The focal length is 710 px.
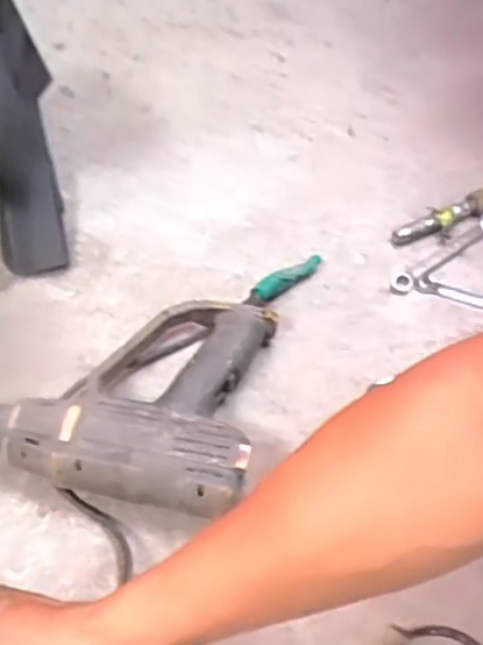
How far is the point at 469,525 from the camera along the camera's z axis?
298mm

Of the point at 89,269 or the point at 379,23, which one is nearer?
the point at 89,269

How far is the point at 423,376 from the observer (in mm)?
305

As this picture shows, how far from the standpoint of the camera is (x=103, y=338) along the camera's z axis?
2.078ft

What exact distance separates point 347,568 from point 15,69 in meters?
0.468

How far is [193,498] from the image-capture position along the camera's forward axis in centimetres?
51.2

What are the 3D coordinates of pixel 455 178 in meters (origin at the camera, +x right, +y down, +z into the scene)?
(0.216, -0.144, 0.737)

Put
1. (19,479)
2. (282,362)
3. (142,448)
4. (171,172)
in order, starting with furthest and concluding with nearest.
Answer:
1. (171,172)
2. (282,362)
3. (19,479)
4. (142,448)

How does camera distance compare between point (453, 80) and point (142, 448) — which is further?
point (453, 80)

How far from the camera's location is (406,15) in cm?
84.2

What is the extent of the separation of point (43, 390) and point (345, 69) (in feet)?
1.625

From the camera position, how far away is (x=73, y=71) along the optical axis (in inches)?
30.87

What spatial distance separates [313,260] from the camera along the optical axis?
674mm

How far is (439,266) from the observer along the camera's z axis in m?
0.689

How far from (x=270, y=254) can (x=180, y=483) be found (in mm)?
266

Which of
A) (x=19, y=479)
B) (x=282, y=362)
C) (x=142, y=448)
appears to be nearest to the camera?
(x=142, y=448)

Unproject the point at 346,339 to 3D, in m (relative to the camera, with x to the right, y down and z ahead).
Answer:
(0.095, 0.016, 0.647)

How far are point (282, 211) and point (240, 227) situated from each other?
46 mm

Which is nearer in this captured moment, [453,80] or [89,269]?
[89,269]

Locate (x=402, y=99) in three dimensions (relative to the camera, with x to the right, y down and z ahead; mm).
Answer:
(172, -237, 790)

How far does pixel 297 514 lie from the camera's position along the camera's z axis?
31.9cm

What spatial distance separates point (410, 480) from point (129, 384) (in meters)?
0.356

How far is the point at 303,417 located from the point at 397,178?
28.5 centimetres
